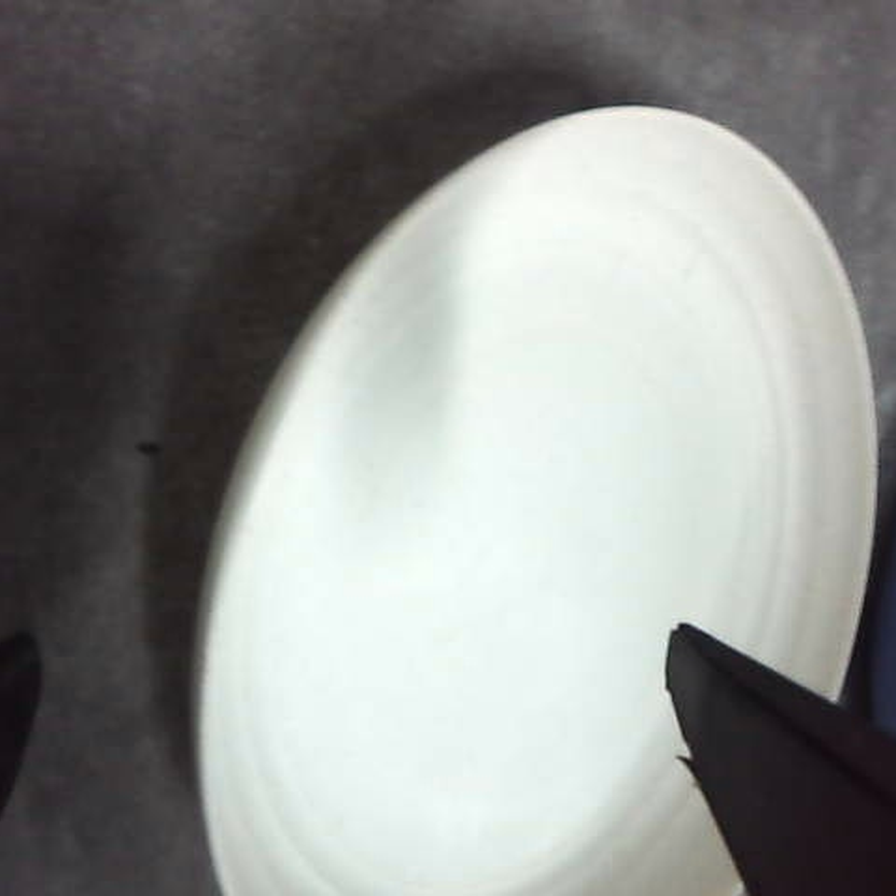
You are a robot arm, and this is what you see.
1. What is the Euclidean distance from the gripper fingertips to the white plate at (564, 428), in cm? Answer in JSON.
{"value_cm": 9.6}
